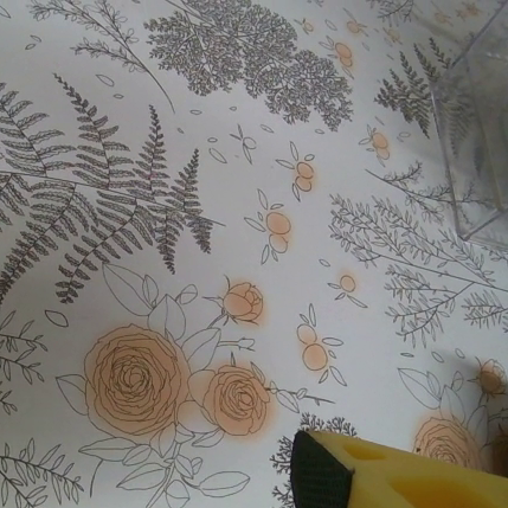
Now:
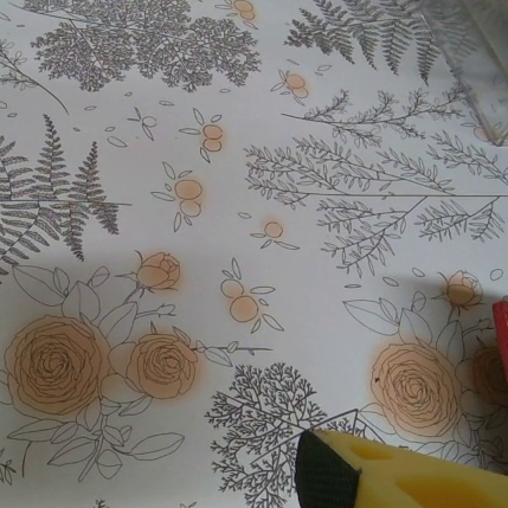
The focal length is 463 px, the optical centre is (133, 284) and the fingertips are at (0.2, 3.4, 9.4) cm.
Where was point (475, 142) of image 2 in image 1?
out of view
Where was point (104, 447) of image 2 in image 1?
[174, 476]
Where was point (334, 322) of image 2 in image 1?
[389, 387]
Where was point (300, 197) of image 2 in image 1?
[372, 256]
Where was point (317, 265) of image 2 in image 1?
[381, 328]
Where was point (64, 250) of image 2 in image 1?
[156, 258]
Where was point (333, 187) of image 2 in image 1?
[400, 254]
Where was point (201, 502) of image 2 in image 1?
out of view
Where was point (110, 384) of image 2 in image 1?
[187, 410]
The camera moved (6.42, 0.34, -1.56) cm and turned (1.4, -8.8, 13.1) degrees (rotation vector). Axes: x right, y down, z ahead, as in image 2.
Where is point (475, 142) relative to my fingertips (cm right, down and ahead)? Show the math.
In image 1: out of view, so can't triangulate
Depth by eye ≈ 24.4 cm
Right of the camera ≈ 18.3 cm
Down from the camera ≈ -7.6 cm
Offset = (right, down, depth) − fingertips = (18.3, -7.6, 24.4) − (0.2, 3.4, 9.4) = (18.1, -11.0, 15.0) cm
Between the fingers? no
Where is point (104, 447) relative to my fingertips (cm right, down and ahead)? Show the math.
In image 1: (174, 476)
Lens distortion: small
With the camera's turn undone = (174, 476) rotated by (-1.4, 8.8, -13.1) degrees = (294, 473)
Parallax in x = 294 − 104 = 190 px
Pixels from centre = 294 − 133 = 161 px
Depth = (focal length × move right − pixels from centre × move ahead) ÷ parallax = (463 × 6.42 − 161 × (-1.56)) ÷ 190 = (2972.46 − (-251.16)) ÷ 190 = 3223.62 ÷ 190 = 17.0 cm
Right of the camera = (x − centre x) × depth ÷ focal length = (104 − 133) × 17.0 ÷ 463 = -1.1 cm
Down from the camera = (y − centre y) × depth ÷ focal length = (447 − 284) × 17.0 ÷ 463 = 6.0 cm
Offset = (right, down, depth) − fingertips = (-1.1, 6.0, 17.0) − (0.2, 3.4, 9.4) = (-1.3, 2.6, 7.6) cm
Between the fingers? no
